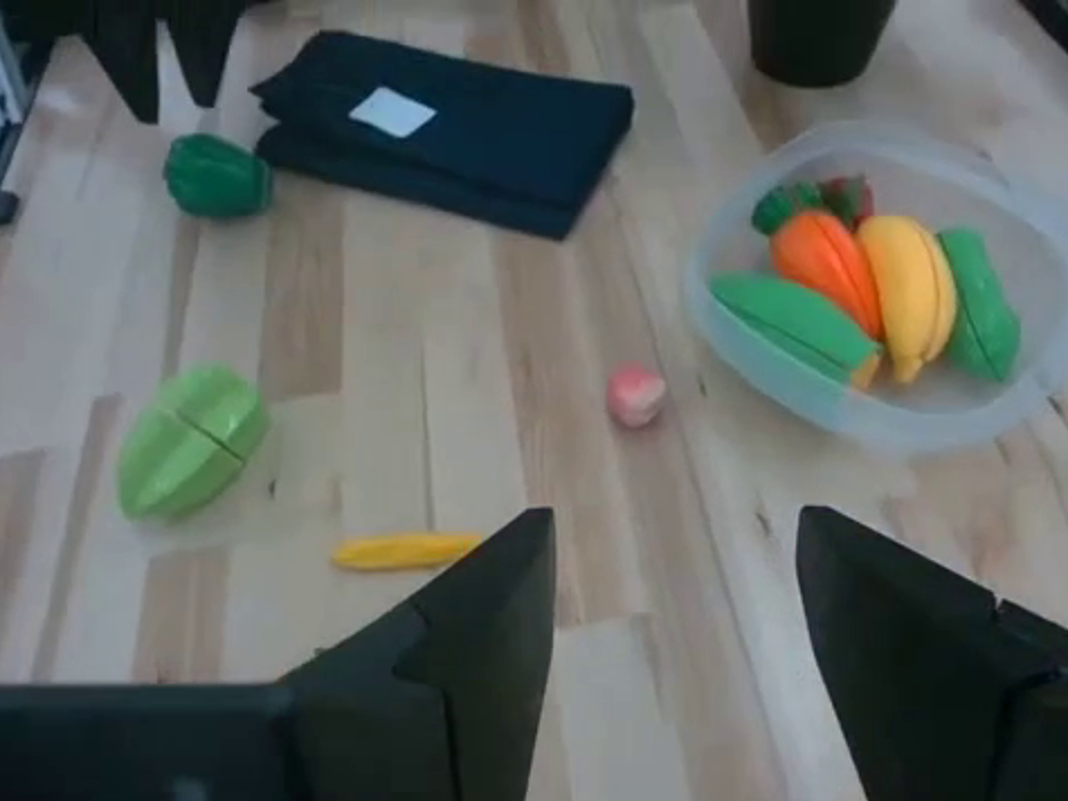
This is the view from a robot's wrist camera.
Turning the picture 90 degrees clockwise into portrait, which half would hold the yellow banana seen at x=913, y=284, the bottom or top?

Bottom.

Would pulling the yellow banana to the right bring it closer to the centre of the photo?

No.

